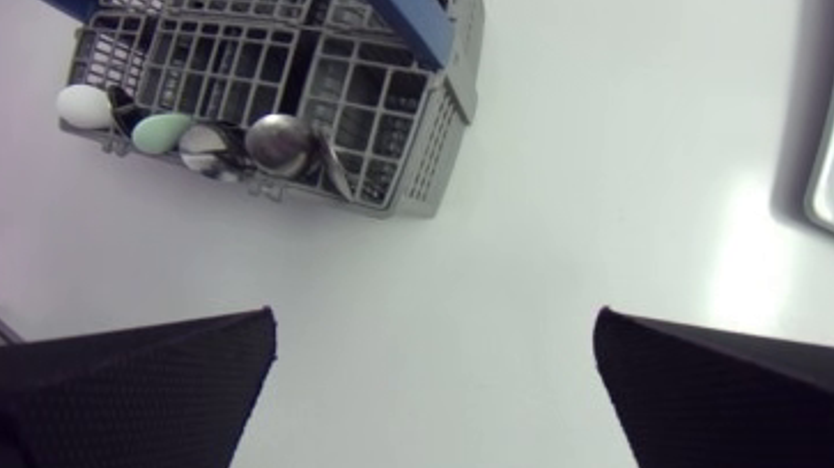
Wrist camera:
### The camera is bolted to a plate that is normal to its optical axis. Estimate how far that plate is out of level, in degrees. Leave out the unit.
12

